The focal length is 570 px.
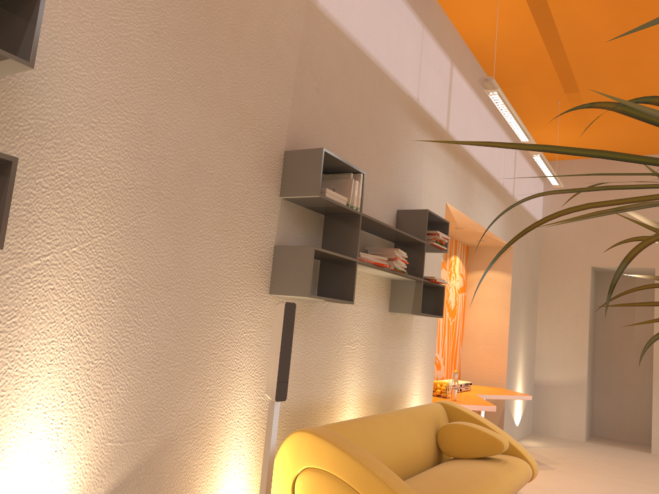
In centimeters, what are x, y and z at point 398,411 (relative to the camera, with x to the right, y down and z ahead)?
(45, 108, 374)

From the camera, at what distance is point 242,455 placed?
2.86 meters

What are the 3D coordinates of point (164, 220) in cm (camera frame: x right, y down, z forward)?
(-70, -11, 240)

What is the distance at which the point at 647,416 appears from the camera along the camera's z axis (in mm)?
8731

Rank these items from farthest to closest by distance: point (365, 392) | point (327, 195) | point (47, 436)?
point (365, 392) > point (327, 195) > point (47, 436)

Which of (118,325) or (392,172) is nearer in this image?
(118,325)

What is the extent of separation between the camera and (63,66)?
1998mm

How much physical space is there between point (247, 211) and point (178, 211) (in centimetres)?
46

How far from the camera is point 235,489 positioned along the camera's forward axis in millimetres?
2817

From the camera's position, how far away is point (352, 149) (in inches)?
149

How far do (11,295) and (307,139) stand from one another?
6.24 feet

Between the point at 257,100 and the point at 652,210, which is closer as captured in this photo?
the point at 257,100

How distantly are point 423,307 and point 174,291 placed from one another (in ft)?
8.71

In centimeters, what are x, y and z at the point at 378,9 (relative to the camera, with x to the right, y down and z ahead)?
(35, -170, 409)

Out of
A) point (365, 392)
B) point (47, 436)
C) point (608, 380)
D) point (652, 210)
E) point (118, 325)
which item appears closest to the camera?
point (47, 436)

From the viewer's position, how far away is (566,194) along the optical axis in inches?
356

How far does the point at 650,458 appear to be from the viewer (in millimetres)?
7585

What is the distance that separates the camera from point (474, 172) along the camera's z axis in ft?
19.9

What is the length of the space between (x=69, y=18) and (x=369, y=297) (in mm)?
2608

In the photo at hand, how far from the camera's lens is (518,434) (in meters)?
7.98

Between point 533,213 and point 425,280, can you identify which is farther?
point 533,213

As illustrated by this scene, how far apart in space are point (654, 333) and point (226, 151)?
300 inches

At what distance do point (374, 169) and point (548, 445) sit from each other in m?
5.65
